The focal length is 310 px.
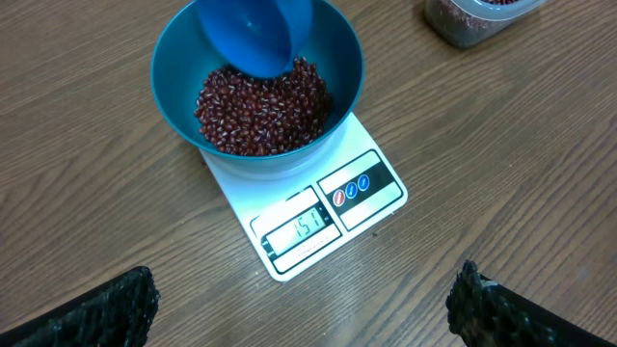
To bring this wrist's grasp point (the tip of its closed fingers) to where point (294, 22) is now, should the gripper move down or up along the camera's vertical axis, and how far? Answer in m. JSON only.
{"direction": "up", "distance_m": 0.151}

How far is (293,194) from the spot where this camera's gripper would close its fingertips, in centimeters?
20.1

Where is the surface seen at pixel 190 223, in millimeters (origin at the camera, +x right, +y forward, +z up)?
(-116, 304, -47)

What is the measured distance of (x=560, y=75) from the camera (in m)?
0.376

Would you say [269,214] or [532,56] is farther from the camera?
[532,56]

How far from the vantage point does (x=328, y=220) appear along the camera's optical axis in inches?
11.53

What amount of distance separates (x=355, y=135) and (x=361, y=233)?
9.8 centimetres

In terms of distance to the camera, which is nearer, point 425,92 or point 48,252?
point 48,252

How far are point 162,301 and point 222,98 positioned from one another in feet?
0.623

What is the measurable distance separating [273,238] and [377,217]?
0.100m

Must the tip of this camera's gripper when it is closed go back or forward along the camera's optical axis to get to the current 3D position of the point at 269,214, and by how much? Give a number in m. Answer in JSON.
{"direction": "forward", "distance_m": 0.194}

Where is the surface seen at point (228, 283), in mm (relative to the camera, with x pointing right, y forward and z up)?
(-74, 286, -100)

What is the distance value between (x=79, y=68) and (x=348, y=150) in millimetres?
325

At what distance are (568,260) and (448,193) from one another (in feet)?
0.423

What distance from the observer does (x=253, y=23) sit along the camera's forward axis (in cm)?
28.6

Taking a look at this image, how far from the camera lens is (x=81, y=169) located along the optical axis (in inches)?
12.55

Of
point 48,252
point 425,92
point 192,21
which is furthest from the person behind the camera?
point 425,92

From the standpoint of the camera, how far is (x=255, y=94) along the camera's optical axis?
28.4 centimetres

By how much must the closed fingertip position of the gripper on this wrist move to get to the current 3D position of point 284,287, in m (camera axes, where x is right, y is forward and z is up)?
(-0.022, 0.192, -0.070)

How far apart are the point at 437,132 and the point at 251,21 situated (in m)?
0.224

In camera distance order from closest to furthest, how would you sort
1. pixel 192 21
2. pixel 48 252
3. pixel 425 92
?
pixel 192 21, pixel 48 252, pixel 425 92

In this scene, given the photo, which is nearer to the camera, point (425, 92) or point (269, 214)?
point (269, 214)

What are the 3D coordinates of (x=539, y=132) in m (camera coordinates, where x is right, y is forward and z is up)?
(0.258, 0.349, 0.047)

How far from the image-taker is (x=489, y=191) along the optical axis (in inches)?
12.76

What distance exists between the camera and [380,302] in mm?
285

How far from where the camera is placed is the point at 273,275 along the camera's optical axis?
0.906 ft

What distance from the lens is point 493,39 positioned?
0.392 meters
